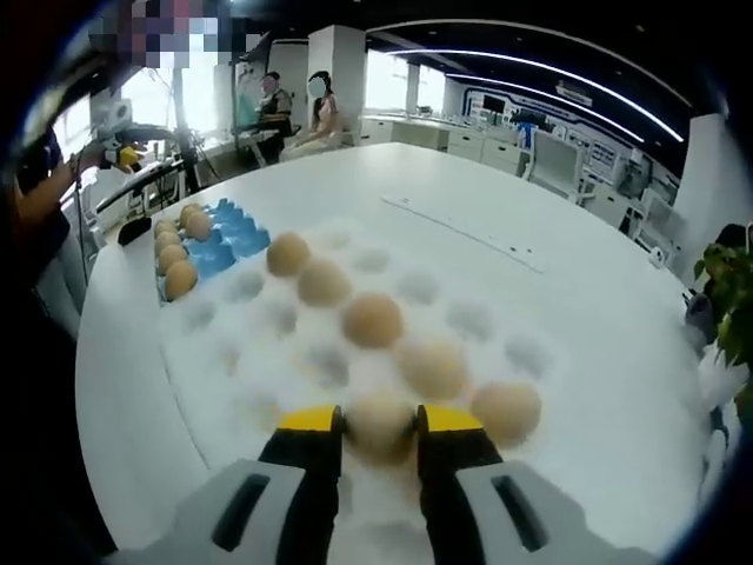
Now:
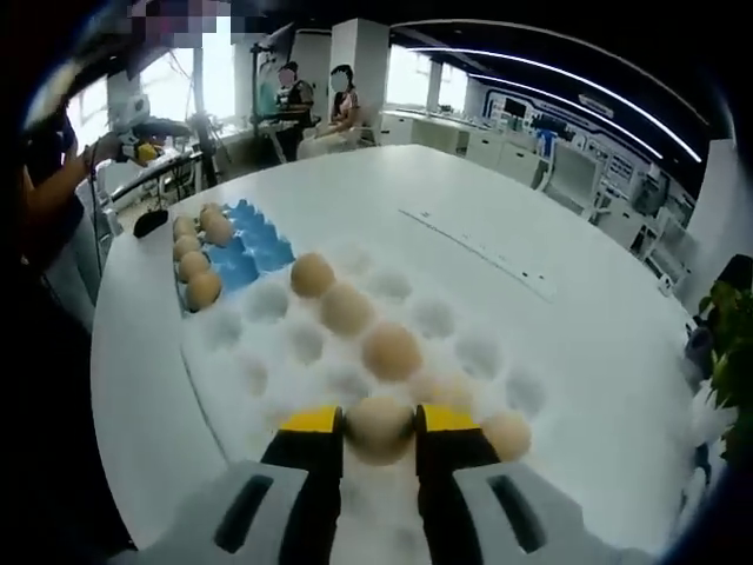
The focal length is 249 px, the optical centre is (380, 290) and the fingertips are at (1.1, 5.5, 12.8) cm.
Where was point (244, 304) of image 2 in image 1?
[219, 287]
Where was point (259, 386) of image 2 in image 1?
[233, 365]
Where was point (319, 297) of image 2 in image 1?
[295, 274]
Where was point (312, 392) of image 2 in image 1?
[288, 367]
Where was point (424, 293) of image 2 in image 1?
[408, 267]
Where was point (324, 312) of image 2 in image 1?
[300, 287]
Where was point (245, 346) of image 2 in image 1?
[219, 327]
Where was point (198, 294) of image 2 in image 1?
[174, 282]
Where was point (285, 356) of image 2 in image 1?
[259, 332]
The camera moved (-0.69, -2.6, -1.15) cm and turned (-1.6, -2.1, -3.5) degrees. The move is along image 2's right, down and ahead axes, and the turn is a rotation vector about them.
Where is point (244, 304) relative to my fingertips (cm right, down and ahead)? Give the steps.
Match in image 1: (219, 287)
Lens distortion: too large to triangulate
Depth: about 18.3 cm
Right of the camera: about -11.2 cm
Down from the camera: about 1.2 cm
From the fingertips = (right, down, depth) - fingertips = (-11.2, 1.2, 18.3) - (1.1, 5.5, 12.8) = (-12.3, -4.3, 5.5) cm
Between the fingers? no
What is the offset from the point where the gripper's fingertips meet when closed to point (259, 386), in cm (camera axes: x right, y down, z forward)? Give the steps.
Match in image 1: (233, 365)
Lens distortion: too large to triangulate
Depth: about 13.7 cm
Right of the camera: about -7.7 cm
Down from the camera: about 6.2 cm
From the fingertips = (right, down, depth) - fingertips = (-7.7, 6.2, 13.7) - (1.1, 5.5, 12.8) = (-8.8, 0.7, 0.9) cm
Between the fingers? no
